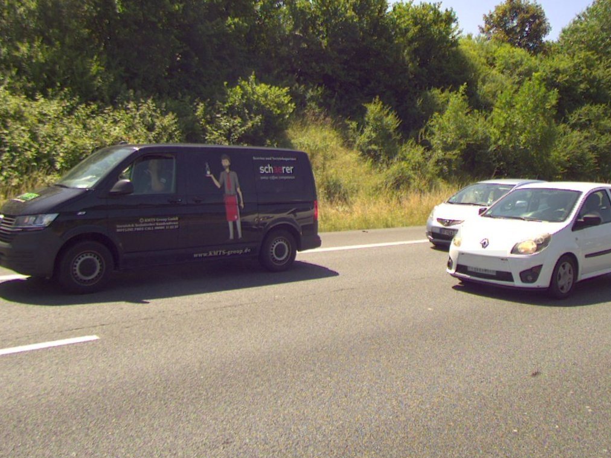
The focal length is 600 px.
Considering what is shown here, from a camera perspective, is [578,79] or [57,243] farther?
[578,79]

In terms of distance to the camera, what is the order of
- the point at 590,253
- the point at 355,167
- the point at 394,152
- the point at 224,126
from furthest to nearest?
the point at 394,152, the point at 355,167, the point at 224,126, the point at 590,253

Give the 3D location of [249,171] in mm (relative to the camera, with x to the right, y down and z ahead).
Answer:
(-857, -854, 9104)

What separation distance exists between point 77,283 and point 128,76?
17786 mm

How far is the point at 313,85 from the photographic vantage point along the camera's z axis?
1172 inches

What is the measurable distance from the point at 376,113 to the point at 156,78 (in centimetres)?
959

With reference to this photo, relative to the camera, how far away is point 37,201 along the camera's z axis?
7556mm

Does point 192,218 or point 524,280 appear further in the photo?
point 192,218

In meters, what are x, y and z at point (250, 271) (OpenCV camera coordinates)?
(-0.86, 0.62, 9.44)

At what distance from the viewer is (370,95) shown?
31.3 metres

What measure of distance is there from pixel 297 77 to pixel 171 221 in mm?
24009

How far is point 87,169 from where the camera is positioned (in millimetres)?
9082

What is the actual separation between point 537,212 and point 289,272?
12.4ft

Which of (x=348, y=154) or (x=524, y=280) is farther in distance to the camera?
(x=348, y=154)

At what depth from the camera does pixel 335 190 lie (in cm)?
2176

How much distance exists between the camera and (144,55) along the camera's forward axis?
24.2 m

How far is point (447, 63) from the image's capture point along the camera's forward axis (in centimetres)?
3365

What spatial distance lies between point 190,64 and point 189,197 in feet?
58.9

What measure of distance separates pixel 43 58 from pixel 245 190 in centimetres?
1420

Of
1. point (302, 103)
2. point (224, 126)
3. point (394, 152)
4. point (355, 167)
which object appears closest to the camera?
point (224, 126)

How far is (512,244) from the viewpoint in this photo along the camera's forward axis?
301 inches

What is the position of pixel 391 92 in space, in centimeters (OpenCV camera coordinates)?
(475, -726, 3246)

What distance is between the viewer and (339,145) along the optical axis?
87.7 feet
